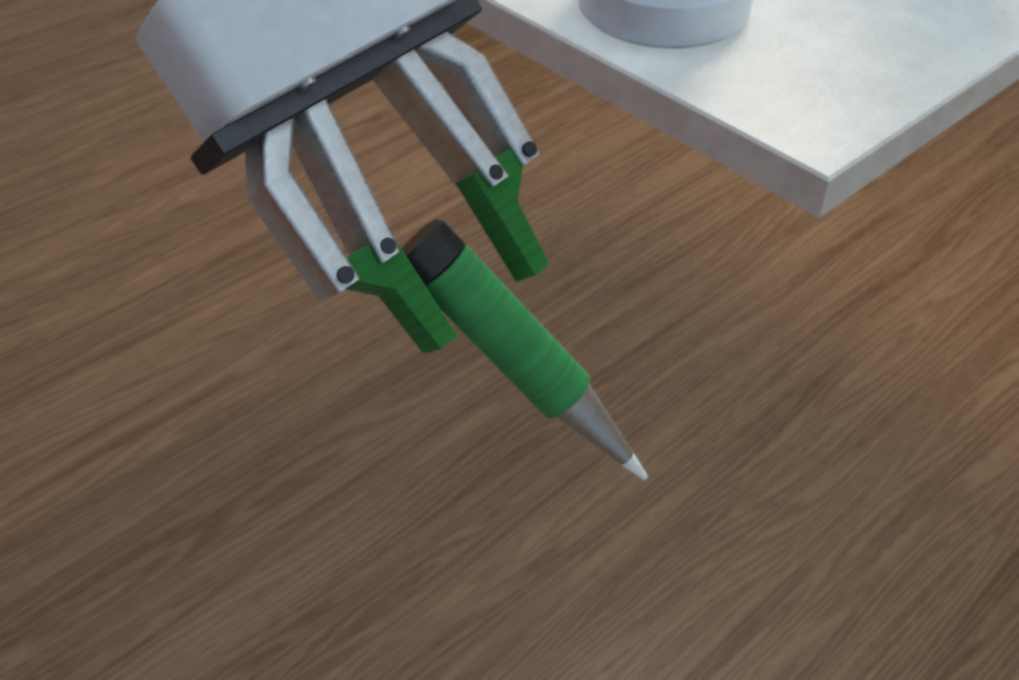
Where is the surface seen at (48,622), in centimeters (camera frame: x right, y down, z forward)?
(-56.1, 34.4, 126.0)

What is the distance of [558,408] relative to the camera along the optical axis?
305 millimetres

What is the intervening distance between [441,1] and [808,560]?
46.31 inches

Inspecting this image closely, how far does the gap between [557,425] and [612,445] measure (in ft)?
3.86

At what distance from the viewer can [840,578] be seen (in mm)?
1309

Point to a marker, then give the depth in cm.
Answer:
(513,338), 29.6 cm

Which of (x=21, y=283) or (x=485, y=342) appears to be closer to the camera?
(x=485, y=342)

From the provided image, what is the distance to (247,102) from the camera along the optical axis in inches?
10.05

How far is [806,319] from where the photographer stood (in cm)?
164.8

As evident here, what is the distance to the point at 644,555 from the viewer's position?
1332 mm

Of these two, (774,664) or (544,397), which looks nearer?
(544,397)

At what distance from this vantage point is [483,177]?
0.30 m

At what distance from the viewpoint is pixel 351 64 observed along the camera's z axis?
27.7 centimetres

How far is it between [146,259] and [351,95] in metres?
0.59

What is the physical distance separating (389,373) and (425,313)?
1.28m

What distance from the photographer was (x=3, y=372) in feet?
5.11

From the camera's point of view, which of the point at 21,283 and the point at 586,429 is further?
the point at 21,283

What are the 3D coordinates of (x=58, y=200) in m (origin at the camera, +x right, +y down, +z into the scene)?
(-0.812, -0.251, 1.861)
